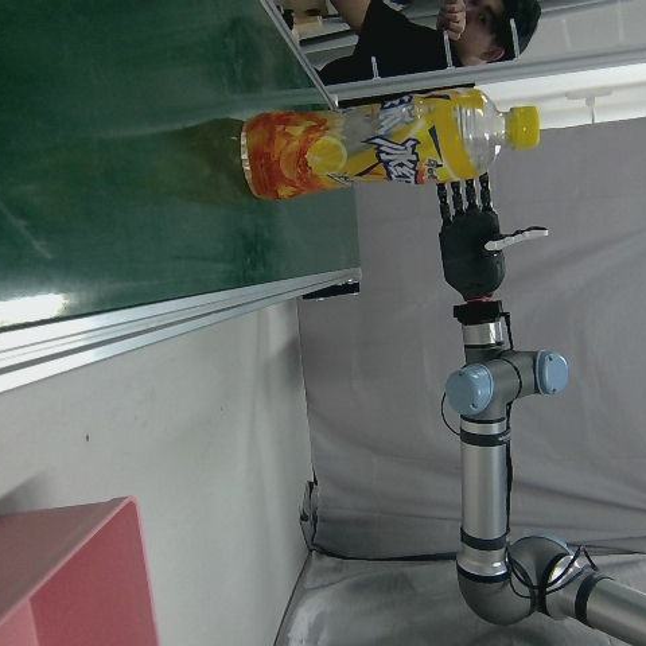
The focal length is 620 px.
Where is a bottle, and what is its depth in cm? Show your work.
Location: (443, 135)
Endpoints: (385, 103), (395, 180)
Span in the image = √((395 - 385)² + (180 - 103)²) = 78 px
Real span ≈ 5.6 cm
Distance from the camera = focal length × real span / span in the image = 620 × 5.6 / 78 = 44.5 cm
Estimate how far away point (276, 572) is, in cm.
118.5
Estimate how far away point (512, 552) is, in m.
1.135
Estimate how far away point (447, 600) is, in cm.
132.1
